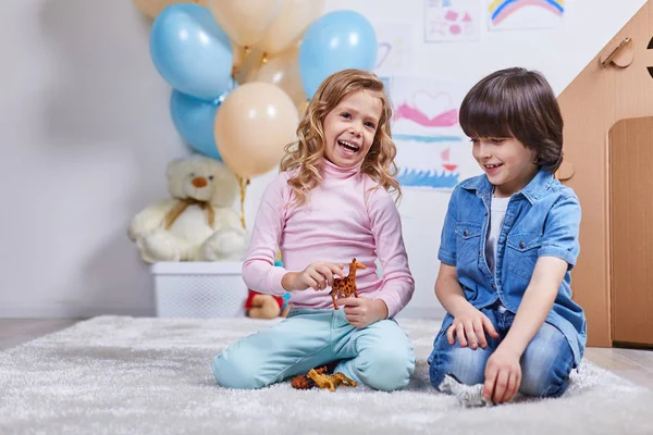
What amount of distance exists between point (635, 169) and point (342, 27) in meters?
0.87

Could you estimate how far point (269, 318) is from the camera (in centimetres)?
224

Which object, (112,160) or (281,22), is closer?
(281,22)

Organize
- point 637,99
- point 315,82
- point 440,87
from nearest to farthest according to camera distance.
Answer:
point 637,99 < point 315,82 < point 440,87

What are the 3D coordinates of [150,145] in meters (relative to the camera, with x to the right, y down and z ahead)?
(-0.61, -0.25, 2.54)

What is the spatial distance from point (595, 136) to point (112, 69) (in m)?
1.65

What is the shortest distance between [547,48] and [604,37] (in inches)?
7.2

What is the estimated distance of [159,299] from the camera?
7.45ft

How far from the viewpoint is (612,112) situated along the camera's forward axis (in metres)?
1.70

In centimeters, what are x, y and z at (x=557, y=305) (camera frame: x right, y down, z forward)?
(35, 13, 112)

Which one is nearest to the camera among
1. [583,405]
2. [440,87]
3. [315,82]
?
[583,405]

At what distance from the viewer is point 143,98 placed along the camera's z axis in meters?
2.54

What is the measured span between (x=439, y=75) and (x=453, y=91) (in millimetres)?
74

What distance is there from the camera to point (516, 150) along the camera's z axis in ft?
3.63

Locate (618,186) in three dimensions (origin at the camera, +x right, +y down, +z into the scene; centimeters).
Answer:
(67, -7, 168)

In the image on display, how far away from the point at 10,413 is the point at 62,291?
5.53ft

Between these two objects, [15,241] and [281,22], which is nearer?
[281,22]

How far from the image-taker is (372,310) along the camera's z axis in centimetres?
115

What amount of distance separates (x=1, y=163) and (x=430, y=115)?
1507 mm

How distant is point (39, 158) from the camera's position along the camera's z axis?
2551 mm

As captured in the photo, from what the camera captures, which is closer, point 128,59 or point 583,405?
point 583,405

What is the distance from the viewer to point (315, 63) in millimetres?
2008

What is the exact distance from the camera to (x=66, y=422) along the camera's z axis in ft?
2.89
